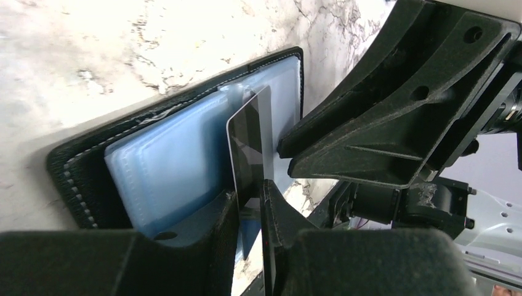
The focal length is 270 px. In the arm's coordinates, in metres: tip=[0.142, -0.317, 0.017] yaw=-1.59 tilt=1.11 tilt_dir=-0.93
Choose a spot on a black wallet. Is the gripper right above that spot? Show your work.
Black wallet: at (77, 166)
Where the gripper would land: (250, 184)
Error right in the image: about -0.079 m
Error up in the image: about 0.033 m
Image right, in the arm's axes = (cos(yaw), sin(yaw)) = (cos(-1.59), sin(-1.59)) = (-0.019, -1.000)
Image up, in the arm's axes = (-sin(yaw), cos(yaw)) = (1.000, -0.019)
Move = error right * image right + error up * image up = -0.079 * (-0.019, -1.000) + 0.033 * (1.000, -0.019) = (0.035, 0.078) m
New position = tip + move = (0.142, -0.317) + (0.035, 0.078) = (0.177, -0.239) m
Distance to move = sqrt(0.035^2 + 0.078^2) = 0.085 m
Lined up (within 0.02 m)? 0.085 >= 0.02, so no
